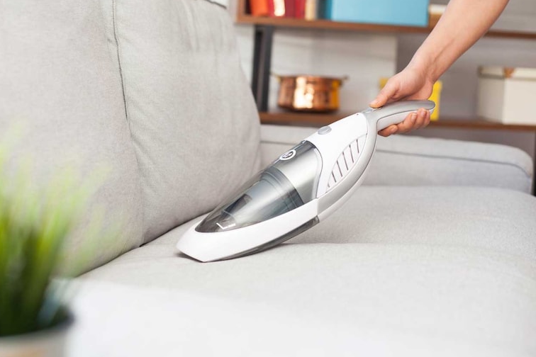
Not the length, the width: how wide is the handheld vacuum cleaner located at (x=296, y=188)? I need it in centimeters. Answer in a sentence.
Width-wise, the handheld vacuum cleaner located at (x=296, y=188) comes in at 9.6 cm.
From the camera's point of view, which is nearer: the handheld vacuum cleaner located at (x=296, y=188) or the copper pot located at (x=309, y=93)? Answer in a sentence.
When the handheld vacuum cleaner located at (x=296, y=188) and the copper pot located at (x=309, y=93) are compared by distance to the camera, the closer is the handheld vacuum cleaner.
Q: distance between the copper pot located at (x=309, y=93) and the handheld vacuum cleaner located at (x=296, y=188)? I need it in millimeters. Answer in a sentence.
The Euclidean distance from the copper pot located at (x=309, y=93) to the handheld vacuum cleaner located at (x=296, y=188) measures 1723 mm.
